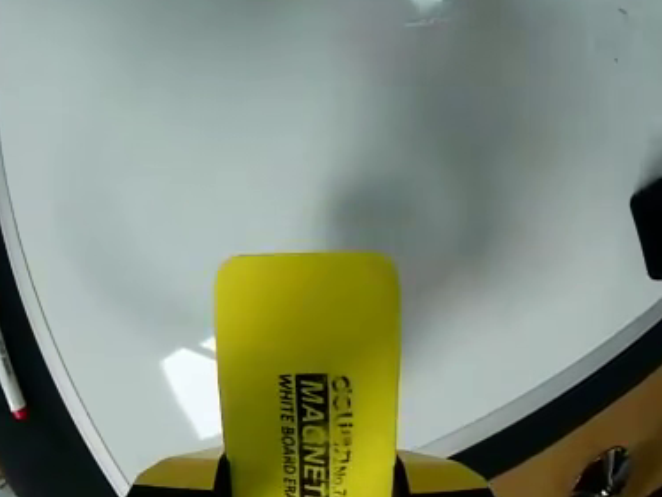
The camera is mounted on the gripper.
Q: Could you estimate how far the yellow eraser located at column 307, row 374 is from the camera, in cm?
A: Estimated at 8.7 centimetres.
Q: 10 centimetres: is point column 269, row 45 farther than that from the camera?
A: Yes
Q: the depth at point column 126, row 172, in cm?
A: Close to 21.2 centimetres.
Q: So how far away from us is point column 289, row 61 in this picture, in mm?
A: The depth is 217 millimetres.
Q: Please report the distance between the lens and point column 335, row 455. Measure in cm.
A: The depth is 8.3 centimetres.
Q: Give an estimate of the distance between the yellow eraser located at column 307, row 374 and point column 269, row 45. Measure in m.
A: Approximately 0.213 metres.
